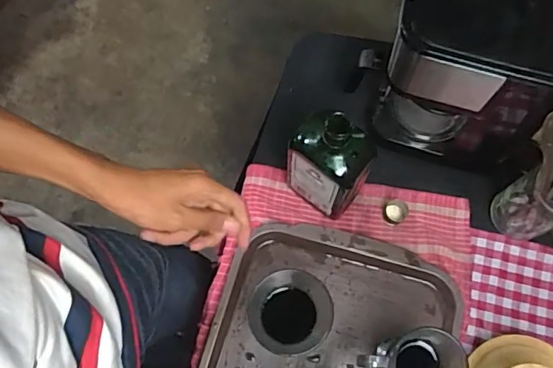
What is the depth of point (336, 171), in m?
0.578
